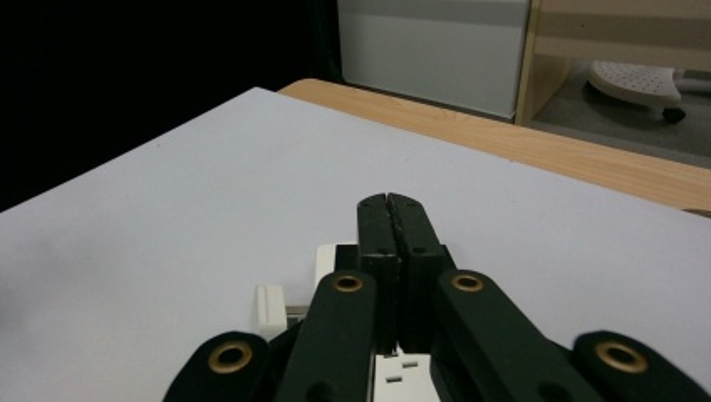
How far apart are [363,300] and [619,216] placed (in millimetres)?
283

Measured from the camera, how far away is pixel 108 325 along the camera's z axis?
0.846 ft

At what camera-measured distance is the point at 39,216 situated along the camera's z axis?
0.378 metres

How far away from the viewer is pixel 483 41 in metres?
1.301

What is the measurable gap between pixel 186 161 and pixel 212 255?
0.172 m

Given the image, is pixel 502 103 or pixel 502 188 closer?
pixel 502 188

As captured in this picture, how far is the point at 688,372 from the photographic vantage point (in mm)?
185

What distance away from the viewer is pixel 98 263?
30.9 cm

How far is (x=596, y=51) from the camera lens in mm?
1147

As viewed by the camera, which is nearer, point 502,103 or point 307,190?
point 307,190

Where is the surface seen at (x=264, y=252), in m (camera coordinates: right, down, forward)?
(-0.073, 0.041, 0.293)

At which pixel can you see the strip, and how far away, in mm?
(394,377), 179 mm

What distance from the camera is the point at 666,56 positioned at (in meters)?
1.058

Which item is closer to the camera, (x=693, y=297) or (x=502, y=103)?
(x=693, y=297)

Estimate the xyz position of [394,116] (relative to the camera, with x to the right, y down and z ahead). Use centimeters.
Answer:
(5.2, -10.9, 47.3)

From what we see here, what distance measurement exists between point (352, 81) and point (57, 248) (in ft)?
5.105

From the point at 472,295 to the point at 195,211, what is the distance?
1.084 ft

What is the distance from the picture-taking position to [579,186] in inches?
11.73
